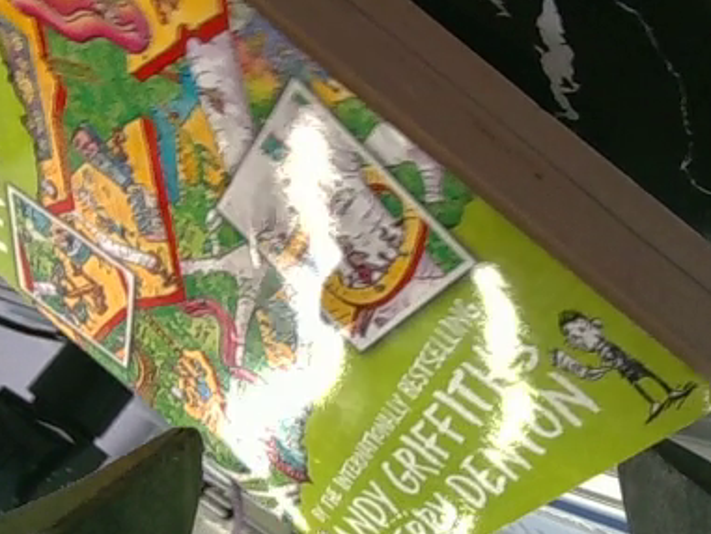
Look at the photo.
Tell me the distance from the camera to point (517, 491). Tell me briefly.
Looking through the camera, point (517, 491) is about 5.4 in away.
Is point (443, 374) nearer to the point the photo was taken from than point (27, 357)? True or false?
true
distance from camera to point (118, 27)? Tell me briefly.
Point (118, 27) sits 5.0 in from the camera.
Need depth of point (97, 394) from the camera. Tell me briefly.
The depth at point (97, 394) is 20.5 in.
What distance is point (549, 437) from the camera at? Tell me briefly.
In camera coordinates, point (549, 437) has a depth of 4.9 in.
Work out how far point (118, 27) is from point (443, 374). Tell me briefly.
The estimated distance from point (443, 374) to point (118, 27) is 3.1 in.
